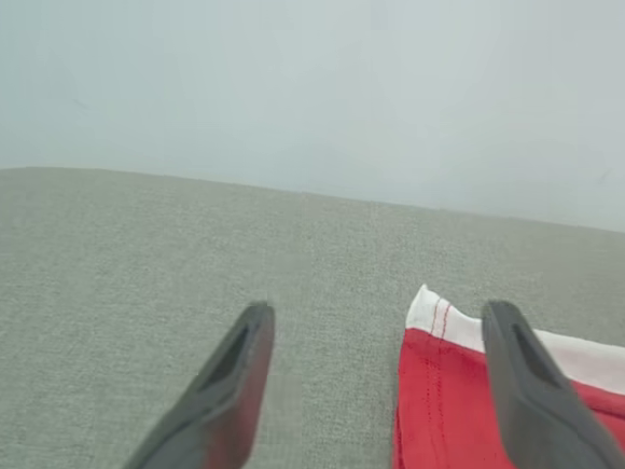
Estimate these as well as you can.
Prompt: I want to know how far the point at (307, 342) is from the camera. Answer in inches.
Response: Roughly 10 inches

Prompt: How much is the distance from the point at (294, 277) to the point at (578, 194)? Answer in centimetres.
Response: Roughly 42 centimetres

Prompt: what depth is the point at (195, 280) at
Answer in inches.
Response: Roughly 12 inches

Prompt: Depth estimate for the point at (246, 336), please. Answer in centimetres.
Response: Roughly 10 centimetres

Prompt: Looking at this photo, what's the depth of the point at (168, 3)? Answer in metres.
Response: Roughly 0.56 metres

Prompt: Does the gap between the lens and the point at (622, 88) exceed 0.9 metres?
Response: No

